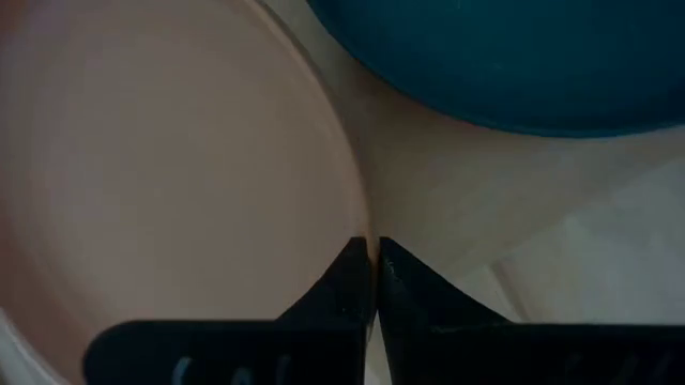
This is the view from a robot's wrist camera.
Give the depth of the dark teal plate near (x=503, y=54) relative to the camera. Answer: 129mm
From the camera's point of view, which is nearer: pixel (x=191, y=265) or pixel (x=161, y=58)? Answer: Pixel (x=161, y=58)
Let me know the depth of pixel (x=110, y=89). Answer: 148mm
